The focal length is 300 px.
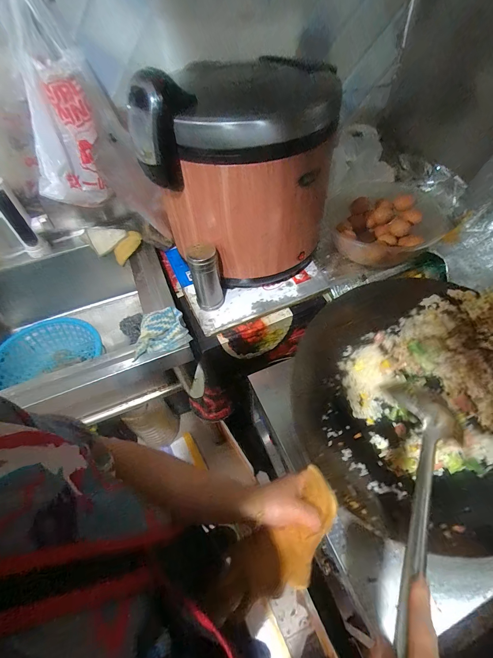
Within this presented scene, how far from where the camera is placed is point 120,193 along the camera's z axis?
2.416 ft

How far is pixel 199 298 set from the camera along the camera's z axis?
69.0 cm

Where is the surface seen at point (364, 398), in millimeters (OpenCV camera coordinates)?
(210, 124, 540)

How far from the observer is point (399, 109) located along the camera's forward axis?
1.067 metres

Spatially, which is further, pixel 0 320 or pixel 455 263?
pixel 0 320

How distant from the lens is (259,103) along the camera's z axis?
0.598 m

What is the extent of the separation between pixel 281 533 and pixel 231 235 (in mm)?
517

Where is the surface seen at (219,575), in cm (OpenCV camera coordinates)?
(-2.9, 27.1, 33.3)

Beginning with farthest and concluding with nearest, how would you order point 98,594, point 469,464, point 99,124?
1. point 99,124
2. point 469,464
3. point 98,594

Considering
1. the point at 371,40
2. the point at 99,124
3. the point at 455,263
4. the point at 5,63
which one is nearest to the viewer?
the point at 5,63

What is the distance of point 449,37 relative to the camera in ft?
3.087

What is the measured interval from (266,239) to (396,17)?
0.865m

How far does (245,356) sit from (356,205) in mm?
531

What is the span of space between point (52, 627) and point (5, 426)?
11.1 cm

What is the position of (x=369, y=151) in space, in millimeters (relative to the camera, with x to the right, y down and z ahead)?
(422, -608, 1039)

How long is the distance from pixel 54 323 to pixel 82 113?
1.801 ft

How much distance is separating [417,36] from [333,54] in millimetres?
281

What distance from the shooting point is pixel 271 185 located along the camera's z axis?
1.749 feet

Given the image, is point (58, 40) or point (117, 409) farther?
point (117, 409)

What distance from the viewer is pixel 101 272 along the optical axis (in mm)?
918

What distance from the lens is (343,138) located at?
1.013 meters

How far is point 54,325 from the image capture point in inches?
34.36

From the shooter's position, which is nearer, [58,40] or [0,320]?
[58,40]
